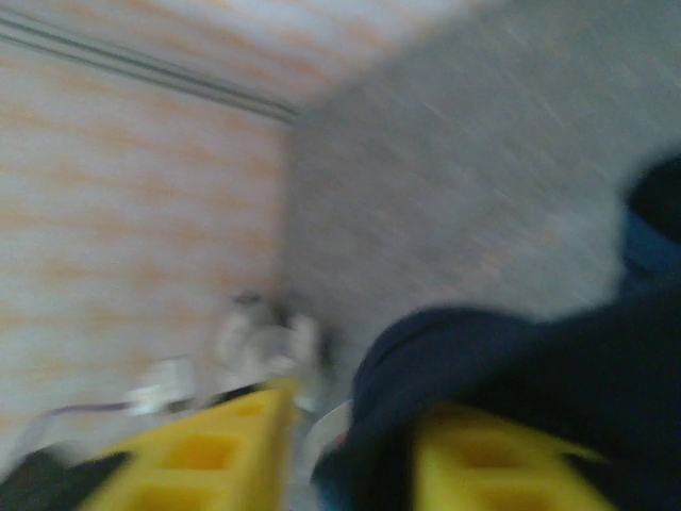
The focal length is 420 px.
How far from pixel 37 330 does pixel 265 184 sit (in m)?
0.432

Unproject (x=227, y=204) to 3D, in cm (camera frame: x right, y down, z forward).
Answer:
(-21.5, -8.6, 75.9)

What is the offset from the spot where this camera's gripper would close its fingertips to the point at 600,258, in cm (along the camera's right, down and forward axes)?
(19.8, -3.0, 22.7)

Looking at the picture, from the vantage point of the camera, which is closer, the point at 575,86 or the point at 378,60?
the point at 575,86

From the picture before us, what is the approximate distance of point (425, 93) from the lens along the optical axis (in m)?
0.488

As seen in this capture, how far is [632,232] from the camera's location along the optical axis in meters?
0.303

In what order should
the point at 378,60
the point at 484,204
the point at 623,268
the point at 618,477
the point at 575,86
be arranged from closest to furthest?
1. the point at 618,477
2. the point at 623,268
3. the point at 575,86
4. the point at 484,204
5. the point at 378,60

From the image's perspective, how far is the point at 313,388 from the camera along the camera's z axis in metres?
0.586

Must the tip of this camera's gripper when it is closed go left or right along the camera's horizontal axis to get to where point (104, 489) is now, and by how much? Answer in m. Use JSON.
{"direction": "left", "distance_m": 0.032}

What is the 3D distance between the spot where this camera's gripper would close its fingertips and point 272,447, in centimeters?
2.1

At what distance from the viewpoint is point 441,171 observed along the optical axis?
18.06 inches

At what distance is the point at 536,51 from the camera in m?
0.376

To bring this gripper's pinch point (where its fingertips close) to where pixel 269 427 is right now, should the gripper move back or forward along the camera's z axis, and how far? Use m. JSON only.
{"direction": "back", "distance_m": 0.018}

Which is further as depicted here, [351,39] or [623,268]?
[351,39]

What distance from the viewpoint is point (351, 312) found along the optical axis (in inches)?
22.49

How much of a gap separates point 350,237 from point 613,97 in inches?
13.69

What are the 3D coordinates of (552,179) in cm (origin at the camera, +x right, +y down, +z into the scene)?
(17.9, -6.2, 35.5)

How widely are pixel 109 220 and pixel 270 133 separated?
1.083 feet

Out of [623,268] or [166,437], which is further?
[623,268]

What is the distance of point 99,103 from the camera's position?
0.637m

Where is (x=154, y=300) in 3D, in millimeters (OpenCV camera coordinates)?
(-316, 81, 688)

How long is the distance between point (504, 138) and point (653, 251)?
165mm

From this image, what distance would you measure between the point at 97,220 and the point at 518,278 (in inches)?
23.83

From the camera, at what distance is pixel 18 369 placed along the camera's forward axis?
58.4cm

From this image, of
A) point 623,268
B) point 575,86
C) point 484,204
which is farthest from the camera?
point 484,204

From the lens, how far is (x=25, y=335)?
58.7 cm

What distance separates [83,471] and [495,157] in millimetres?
410
